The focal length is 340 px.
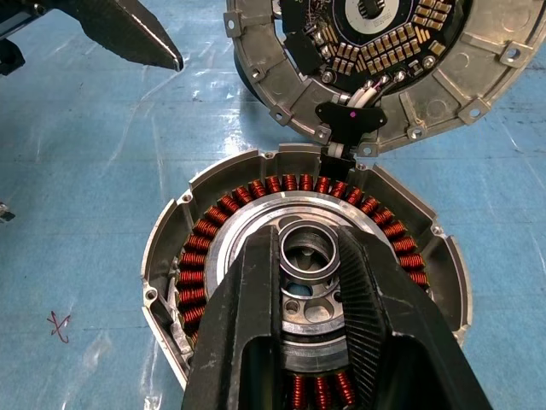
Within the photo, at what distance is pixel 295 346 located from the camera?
8.8 centimetres

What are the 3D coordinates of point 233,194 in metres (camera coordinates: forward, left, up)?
(0.125, 0.013, 0.004)

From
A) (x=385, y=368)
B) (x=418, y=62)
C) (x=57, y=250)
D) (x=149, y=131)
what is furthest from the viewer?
(x=149, y=131)

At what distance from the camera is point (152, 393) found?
0.11m

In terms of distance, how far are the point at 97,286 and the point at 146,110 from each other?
4.17 inches

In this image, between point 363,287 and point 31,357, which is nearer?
point 363,287

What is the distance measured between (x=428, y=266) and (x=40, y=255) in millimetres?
152

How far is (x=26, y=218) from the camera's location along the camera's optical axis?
0.488 feet

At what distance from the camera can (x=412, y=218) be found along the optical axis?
4.73 inches

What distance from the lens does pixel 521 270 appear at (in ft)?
0.47

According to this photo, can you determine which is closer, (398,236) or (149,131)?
(398,236)

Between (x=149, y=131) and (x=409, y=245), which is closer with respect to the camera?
(x=409, y=245)

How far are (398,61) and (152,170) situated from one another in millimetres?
120

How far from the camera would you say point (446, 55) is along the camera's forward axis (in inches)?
3.96

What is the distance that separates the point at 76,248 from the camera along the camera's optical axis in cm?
14.1

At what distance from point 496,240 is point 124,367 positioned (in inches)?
6.40

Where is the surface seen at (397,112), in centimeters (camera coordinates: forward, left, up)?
(11.5, -4.4, 3.2)

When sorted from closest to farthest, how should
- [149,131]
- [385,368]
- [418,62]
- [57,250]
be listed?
[385,368]
[418,62]
[57,250]
[149,131]

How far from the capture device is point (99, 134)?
180mm

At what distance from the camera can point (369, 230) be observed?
0.360 feet

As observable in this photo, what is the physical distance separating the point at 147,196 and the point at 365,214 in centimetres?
10.0

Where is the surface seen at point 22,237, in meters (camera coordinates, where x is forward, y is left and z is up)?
(0.143, 0.105, -0.013)

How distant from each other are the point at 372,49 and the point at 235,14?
4.9 cm
